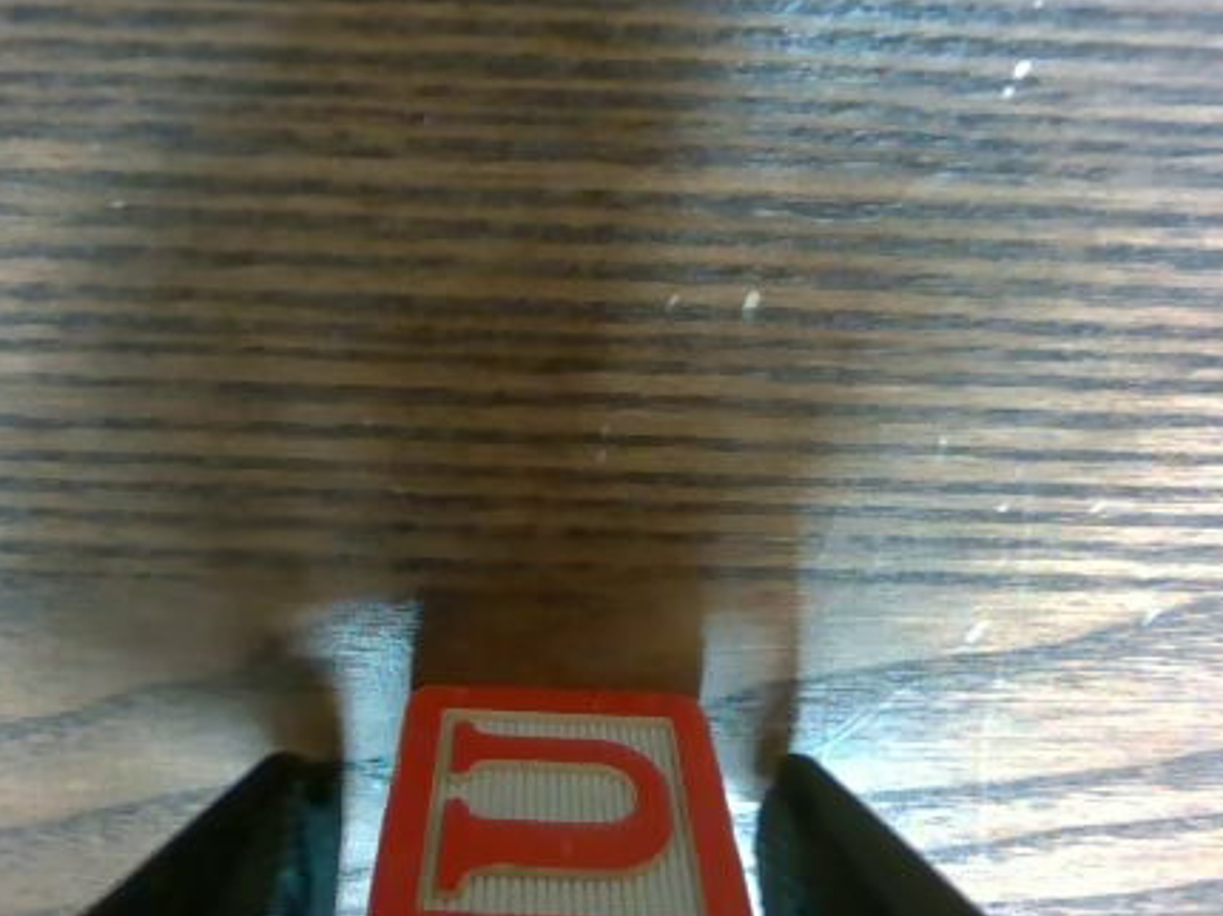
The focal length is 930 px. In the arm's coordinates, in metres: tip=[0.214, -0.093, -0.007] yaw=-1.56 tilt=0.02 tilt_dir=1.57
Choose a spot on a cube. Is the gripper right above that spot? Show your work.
Cube: pixel (556, 860)
Where the gripper would land: (511, 773)
Offset right in the image ≈ 0.004 m
Offset up in the image ≈ 0.012 m (as if seen from straight overhead; perspective puts the point's pixel below the landing spot)
Image right, in the arm's axes = (cos(yaw), sin(yaw)) = (cos(-1.56), sin(-1.56)) = (0.011, -1.000)
Image up, in the arm's axes = (-sin(yaw), cos(yaw)) = (1.000, 0.011)
Move = offset right × image right + offset up × image up = 0.004 × (0.011, -1.000) + 0.012 × (1.000, 0.011) = (0.012, -0.004) m
Goal = tip + move = (0.214, -0.093) + (0.012, -0.004) = (0.226, -0.097) m
Length of the move = √(0.012² + (-0.004)²) = 0.013 m
Lined up (within 0.02 m)? 0.013 < 0.02, so yes
